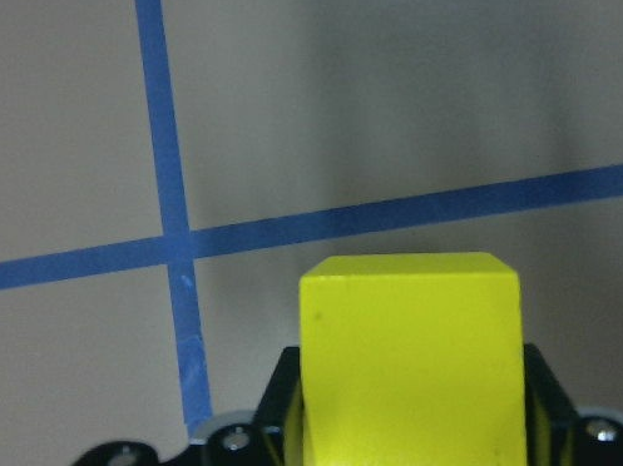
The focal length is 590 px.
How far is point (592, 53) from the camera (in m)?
0.20
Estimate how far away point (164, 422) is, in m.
0.22
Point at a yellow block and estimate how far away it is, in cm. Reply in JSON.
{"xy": [413, 337], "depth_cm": 13.8}
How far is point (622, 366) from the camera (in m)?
0.20
